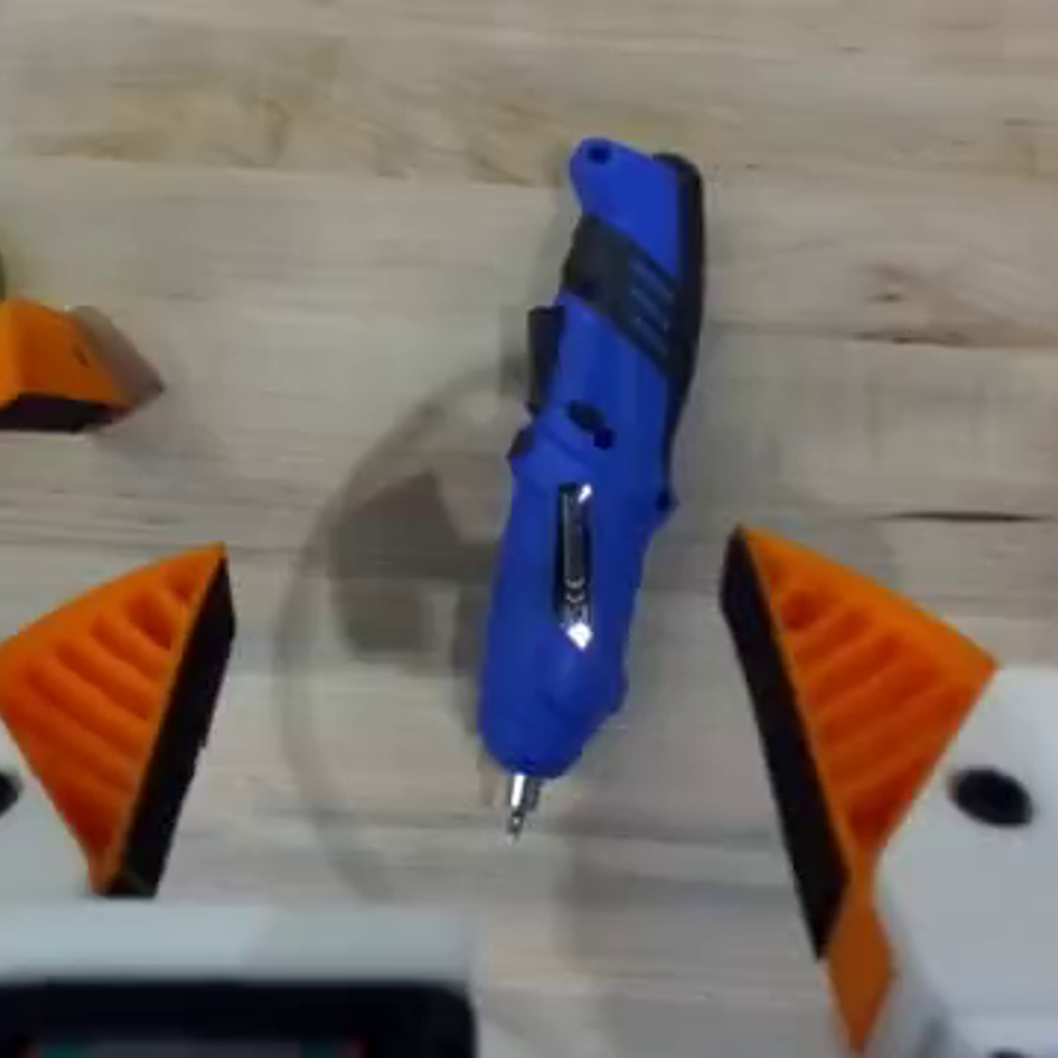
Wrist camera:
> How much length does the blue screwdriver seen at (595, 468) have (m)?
0.203
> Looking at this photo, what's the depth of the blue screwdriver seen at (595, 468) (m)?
0.337
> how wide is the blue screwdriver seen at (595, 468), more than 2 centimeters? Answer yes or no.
yes
